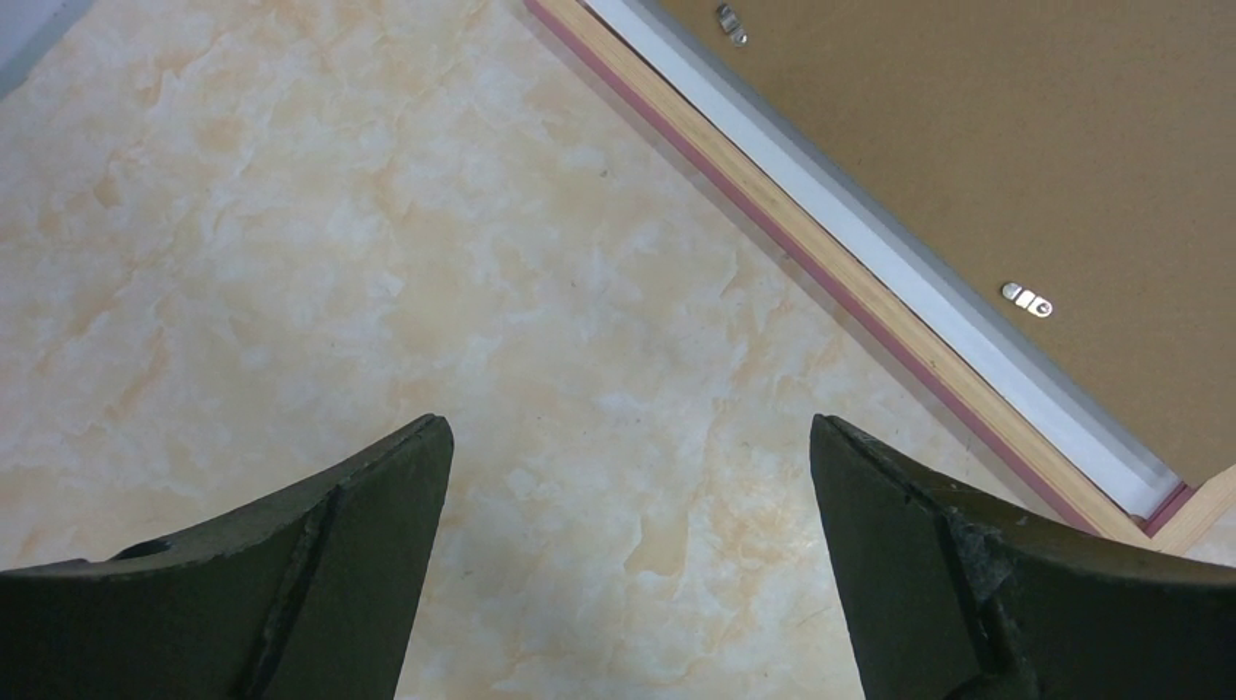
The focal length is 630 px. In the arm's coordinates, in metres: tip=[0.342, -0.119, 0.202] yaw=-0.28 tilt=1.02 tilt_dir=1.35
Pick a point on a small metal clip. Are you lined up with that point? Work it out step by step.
Small metal clip: at (739, 40)
Where the gripper would land if lowered vertically: (660, 438)
Error right in the image ~ 0.045 m
Error up in the image ~ 0.214 m
Image right, in the arm's axes = (cos(yaw), sin(yaw)) = (cos(-0.28), sin(-0.28)) = (0.961, -0.276)
Image up, in the arm's axes = (-sin(yaw), cos(yaw)) = (0.276, 0.961)
Move = error right * image right + error up * image up = 0.045 * (0.961, -0.276) + 0.214 * (0.276, 0.961) = (0.102, 0.193) m
Goal = tip + move = (0.342, -0.119) + (0.102, 0.193) = (0.444, 0.074) m
Distance to move = sqrt(0.102**2 + 0.193**2) = 0.218 m
Lined up (within 0.02 m)? 0.218 >= 0.02, so no
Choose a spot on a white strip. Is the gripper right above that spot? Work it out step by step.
White strip: at (1101, 448)
Where the gripper would land if lowered vertically: (660, 438)
Error right in the image ~ 0.220 m
Error up in the image ~ -0.004 m
Image right, in the arm's axes = (cos(yaw), sin(yaw)) = (cos(-0.28), sin(-0.28)) = (0.961, -0.276)
Image up, in the arm's axes = (-sin(yaw), cos(yaw)) = (0.276, 0.961)
Move = error right * image right + error up * image up = 0.220 * (0.961, -0.276) + (-0.004) * (0.276, 0.961) = (0.210, -0.065) m
Goal = tip + move = (0.342, -0.119) + (0.210, -0.065) = (0.552, -0.184) m
Distance to move = sqrt(0.210**2 + (-0.065)**2) = 0.220 m
Lined up (within 0.02 m)? 0.220 >= 0.02, so no
